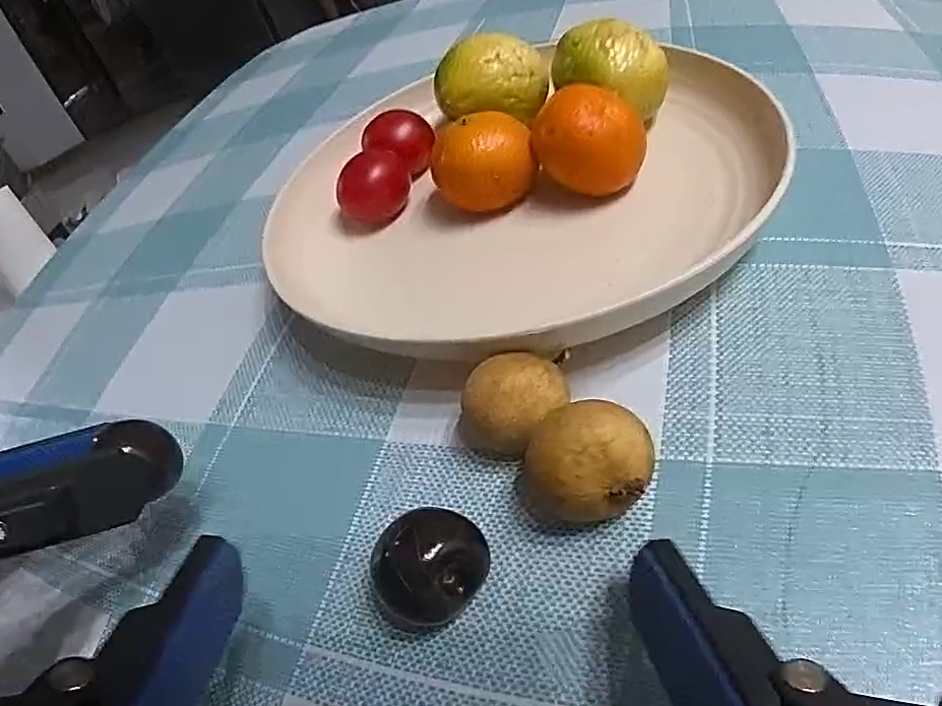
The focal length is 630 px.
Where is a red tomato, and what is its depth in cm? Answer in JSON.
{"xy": [373, 186], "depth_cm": 23.0}
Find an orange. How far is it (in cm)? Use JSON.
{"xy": [481, 154], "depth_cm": 20.3}
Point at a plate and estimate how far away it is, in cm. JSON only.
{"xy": [554, 273], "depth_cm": 19.3}
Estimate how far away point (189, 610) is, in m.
0.09
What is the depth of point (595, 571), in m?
0.13
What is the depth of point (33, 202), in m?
1.45
